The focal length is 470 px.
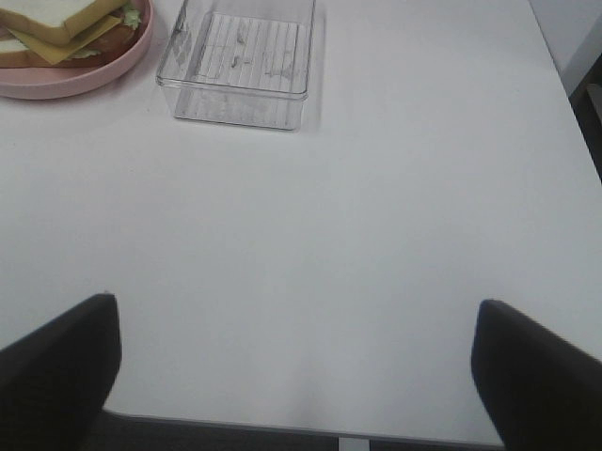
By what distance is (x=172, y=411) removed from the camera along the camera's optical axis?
0.300 meters

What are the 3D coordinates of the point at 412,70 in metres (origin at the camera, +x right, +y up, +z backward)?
(0.119, 0.148, -0.506)

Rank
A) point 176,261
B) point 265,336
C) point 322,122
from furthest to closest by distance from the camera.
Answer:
point 322,122 → point 176,261 → point 265,336

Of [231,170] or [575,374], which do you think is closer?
[575,374]

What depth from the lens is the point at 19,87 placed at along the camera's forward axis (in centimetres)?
41.8

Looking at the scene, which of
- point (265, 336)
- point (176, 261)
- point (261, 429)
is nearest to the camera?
point (261, 429)

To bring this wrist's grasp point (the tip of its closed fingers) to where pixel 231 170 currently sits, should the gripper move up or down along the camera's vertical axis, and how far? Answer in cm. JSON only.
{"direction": "up", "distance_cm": 6.5}

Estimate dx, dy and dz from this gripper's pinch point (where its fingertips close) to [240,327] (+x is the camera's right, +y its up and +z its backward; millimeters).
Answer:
(-43, -52, -212)

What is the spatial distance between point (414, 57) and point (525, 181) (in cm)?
18.5

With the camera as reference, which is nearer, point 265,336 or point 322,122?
point 265,336

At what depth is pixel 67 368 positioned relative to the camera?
0.093 m

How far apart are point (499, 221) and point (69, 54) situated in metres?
0.415

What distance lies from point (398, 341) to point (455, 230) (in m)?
0.113

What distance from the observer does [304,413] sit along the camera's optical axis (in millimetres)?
304

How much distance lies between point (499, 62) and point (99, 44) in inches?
16.44

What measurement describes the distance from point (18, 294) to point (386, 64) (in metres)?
0.402

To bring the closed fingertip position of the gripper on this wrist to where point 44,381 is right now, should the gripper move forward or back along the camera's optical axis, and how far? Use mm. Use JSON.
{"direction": "back", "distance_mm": 35}

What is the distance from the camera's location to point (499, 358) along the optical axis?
0.109m

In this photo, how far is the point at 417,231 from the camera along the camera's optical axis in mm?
389

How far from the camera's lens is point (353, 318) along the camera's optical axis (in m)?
0.342

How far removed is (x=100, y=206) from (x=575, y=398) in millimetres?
366

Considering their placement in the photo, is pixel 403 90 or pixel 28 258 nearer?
pixel 28 258

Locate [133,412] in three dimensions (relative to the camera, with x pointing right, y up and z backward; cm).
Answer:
(-10.5, -12.8, -29.7)

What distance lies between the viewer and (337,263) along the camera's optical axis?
0.367 m

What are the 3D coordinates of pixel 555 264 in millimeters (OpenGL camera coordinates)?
(204, -45, -381)

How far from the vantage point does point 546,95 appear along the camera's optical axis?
500mm

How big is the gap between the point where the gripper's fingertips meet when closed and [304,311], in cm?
22.6
